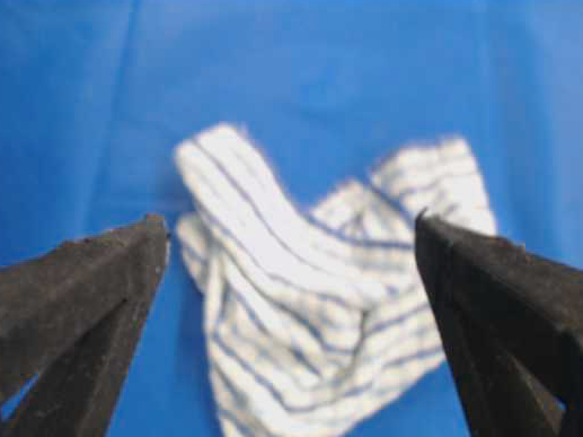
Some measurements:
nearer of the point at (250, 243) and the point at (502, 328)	the point at (502, 328)
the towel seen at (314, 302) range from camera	15.5 inches
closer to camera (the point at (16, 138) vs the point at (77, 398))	the point at (77, 398)
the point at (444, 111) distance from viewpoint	20.0 inches
